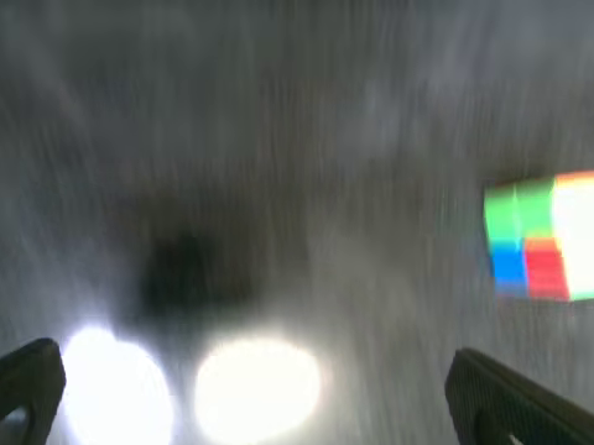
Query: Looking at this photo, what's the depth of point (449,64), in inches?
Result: 10.5 inches
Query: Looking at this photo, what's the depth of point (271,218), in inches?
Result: 8.8 inches
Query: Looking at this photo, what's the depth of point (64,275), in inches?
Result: 7.6 inches
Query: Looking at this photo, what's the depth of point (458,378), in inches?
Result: 3.8 inches
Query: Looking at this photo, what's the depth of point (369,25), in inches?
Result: 10.1 inches
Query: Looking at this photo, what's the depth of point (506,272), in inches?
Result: 9.9 inches
